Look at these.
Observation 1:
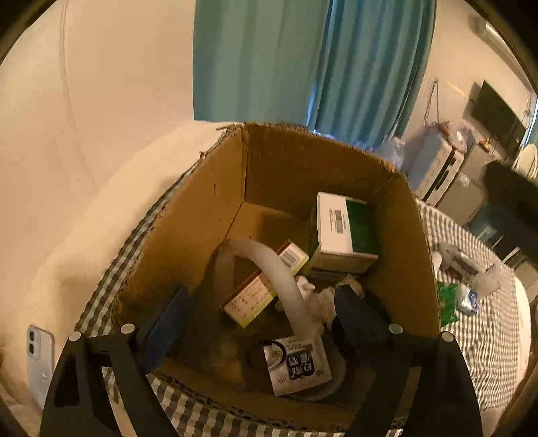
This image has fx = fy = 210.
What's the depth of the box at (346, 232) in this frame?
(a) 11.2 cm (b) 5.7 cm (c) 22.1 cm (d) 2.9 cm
(c) 22.1 cm
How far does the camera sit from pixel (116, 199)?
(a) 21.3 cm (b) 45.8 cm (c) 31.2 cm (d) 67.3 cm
(c) 31.2 cm
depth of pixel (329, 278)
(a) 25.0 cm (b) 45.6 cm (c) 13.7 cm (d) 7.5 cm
(a) 25.0 cm
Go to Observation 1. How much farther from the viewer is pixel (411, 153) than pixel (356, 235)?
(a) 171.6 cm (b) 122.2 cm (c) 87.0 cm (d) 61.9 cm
(b) 122.2 cm
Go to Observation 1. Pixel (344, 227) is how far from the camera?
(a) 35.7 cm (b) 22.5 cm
(b) 22.5 cm
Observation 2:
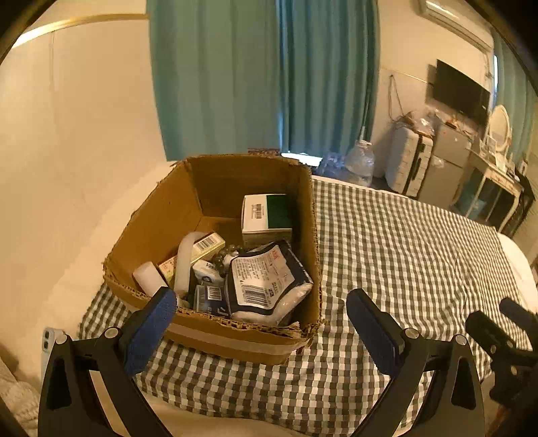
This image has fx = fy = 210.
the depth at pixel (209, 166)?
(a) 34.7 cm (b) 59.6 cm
(a) 34.7 cm
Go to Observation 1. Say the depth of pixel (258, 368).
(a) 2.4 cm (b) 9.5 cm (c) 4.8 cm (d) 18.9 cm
(d) 18.9 cm
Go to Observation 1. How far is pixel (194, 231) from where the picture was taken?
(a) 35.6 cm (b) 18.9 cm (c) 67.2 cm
(b) 18.9 cm
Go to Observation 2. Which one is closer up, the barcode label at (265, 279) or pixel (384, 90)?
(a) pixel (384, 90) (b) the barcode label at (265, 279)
(b) the barcode label at (265, 279)
